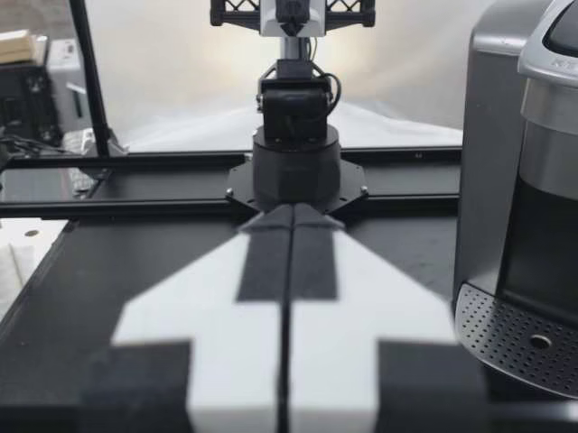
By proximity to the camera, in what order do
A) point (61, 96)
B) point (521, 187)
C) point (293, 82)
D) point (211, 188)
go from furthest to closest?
point (61, 96)
point (211, 188)
point (293, 82)
point (521, 187)

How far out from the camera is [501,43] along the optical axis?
471mm

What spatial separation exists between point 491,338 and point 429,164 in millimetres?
422

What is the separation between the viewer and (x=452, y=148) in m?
0.911

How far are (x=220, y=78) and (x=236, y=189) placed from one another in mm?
316

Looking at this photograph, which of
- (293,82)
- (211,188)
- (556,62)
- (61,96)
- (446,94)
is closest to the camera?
(556,62)

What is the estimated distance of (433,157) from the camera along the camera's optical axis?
910mm

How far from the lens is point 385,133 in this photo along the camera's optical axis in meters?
1.039

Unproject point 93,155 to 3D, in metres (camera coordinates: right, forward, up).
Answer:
(-0.329, 0.982, 0.119)

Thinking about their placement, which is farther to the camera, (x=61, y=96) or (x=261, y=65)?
(x=61, y=96)

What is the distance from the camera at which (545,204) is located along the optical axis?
506mm

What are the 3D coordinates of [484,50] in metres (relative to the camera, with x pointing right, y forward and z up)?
(0.166, 0.481, 0.146)

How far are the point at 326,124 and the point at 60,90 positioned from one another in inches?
60.76

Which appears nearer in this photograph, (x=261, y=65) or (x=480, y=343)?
(x=480, y=343)

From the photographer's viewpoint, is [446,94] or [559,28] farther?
[446,94]

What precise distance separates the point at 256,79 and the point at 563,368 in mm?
717

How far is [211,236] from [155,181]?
0.645 feet

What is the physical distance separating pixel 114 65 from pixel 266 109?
379mm

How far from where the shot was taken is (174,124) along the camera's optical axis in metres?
1.027

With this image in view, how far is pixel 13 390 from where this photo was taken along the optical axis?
52.0cm

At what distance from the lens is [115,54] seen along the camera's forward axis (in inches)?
37.53

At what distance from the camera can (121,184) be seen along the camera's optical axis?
0.898m

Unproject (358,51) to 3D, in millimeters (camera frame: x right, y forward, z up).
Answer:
(128, 1029, 310)
